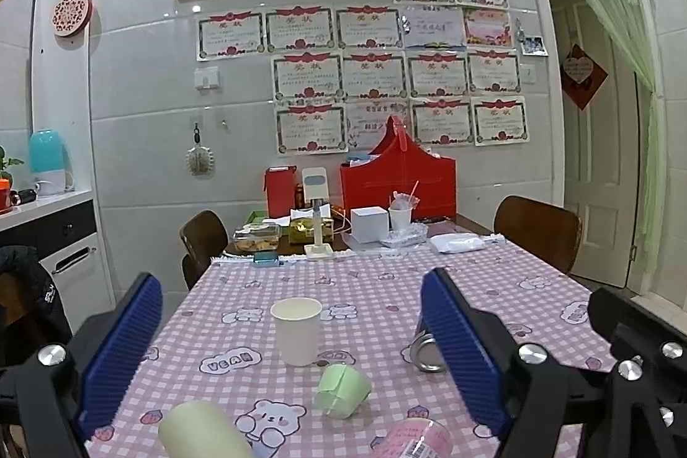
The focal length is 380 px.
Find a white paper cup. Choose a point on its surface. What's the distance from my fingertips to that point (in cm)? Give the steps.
Where the fingertips would meet: at (288, 273), depth ≈ 13.1 cm
White paper cup: at (298, 331), depth ≈ 49.5 cm
Ahead = object depth − fingertip depth = 49.5 − 13.1 = 36.4 cm
Right of the fingertips ≈ 1.2 cm
Down from the fingertips ≈ 18.2 cm
Total distance = √(ahead² + right² + down²) = √(36.4² + 1.2² + 18.2²) = 40.7 cm
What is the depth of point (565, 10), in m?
1.890
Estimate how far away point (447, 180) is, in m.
1.289
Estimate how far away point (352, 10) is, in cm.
144.3
